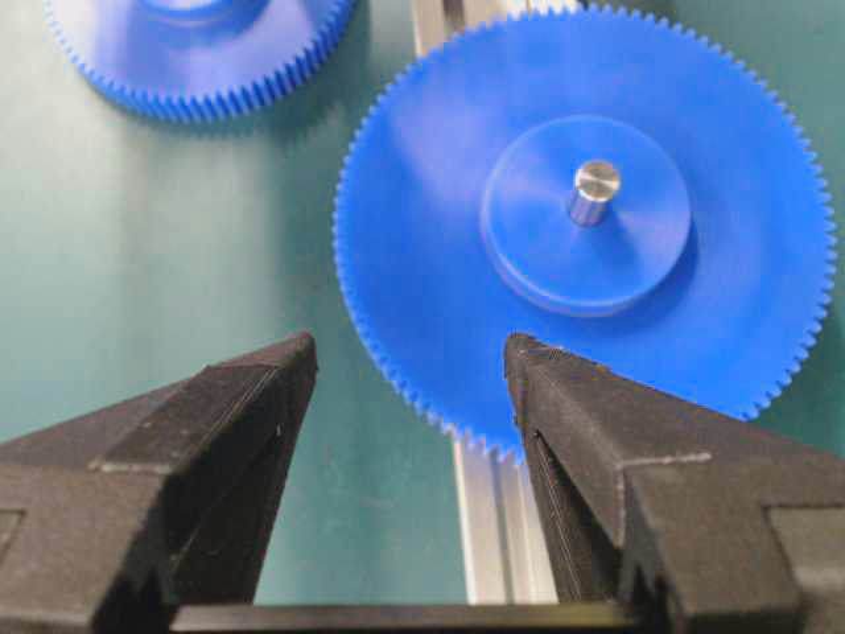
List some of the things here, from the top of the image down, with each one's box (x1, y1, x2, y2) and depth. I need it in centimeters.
- blue plastic gear: [45, 0, 355, 123]; 32.7 cm
- blue plastic gear: [334, 7, 836, 449]; 25.5 cm
- metal shaft: [569, 160, 622, 226]; 23.6 cm

